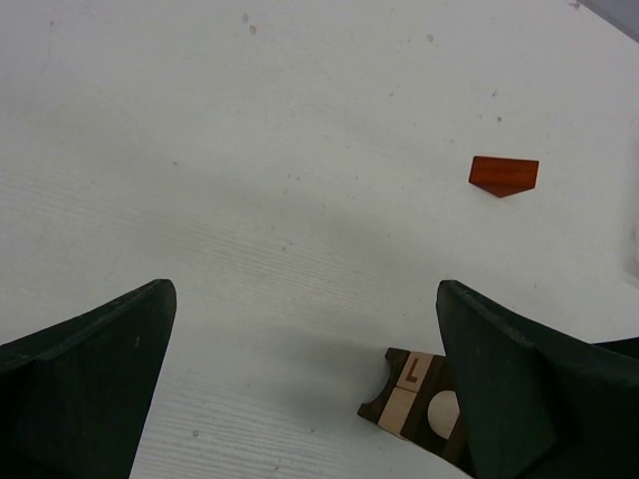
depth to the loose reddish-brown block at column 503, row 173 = 41.6 cm.
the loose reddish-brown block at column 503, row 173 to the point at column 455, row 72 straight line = 11.5 cm.
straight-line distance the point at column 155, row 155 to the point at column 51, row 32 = 10.7 cm.
